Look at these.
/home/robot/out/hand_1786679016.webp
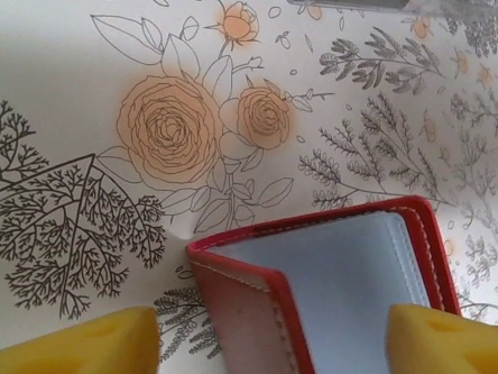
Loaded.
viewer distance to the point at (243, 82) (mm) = 173
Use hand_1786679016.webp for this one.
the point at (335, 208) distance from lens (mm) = 194
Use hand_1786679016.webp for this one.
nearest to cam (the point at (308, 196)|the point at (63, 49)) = point at (63, 49)
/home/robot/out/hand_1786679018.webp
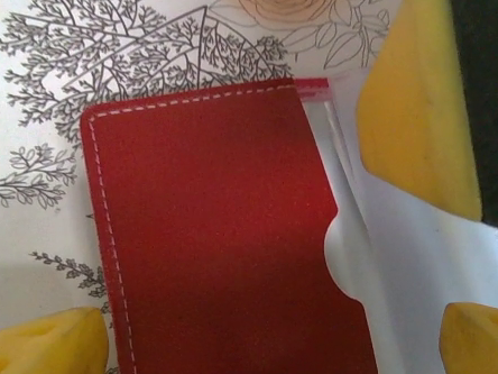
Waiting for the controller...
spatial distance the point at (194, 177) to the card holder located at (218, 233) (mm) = 16
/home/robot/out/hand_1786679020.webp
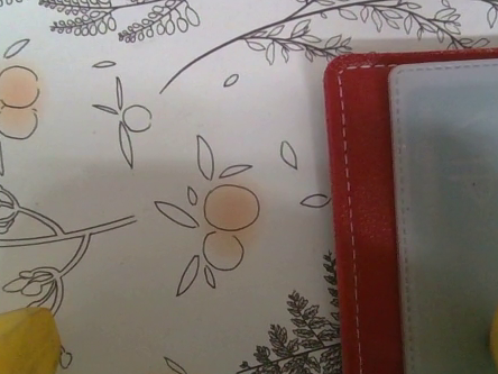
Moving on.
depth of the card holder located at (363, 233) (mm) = 94
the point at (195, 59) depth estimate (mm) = 103
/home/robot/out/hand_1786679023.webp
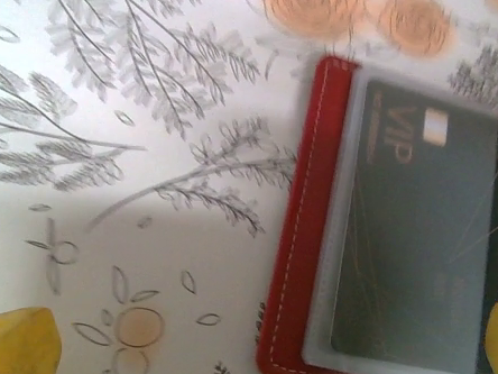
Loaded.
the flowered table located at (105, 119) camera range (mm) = 139
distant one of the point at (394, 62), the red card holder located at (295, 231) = point at (394, 62)
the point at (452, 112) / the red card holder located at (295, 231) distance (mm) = 69
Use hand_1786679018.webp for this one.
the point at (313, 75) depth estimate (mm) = 134
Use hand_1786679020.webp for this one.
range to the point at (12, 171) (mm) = 104
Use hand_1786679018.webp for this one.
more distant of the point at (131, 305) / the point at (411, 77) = point at (131, 305)
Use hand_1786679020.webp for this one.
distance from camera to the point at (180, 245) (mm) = 103
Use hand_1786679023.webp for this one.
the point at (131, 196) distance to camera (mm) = 134
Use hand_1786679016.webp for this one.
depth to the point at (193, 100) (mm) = 159
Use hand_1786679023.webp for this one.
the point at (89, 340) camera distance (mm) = 124
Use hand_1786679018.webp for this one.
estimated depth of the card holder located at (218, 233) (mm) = 114
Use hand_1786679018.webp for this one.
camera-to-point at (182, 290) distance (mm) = 110
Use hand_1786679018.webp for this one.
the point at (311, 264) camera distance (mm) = 117
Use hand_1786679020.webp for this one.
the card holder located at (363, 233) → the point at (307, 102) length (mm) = 33
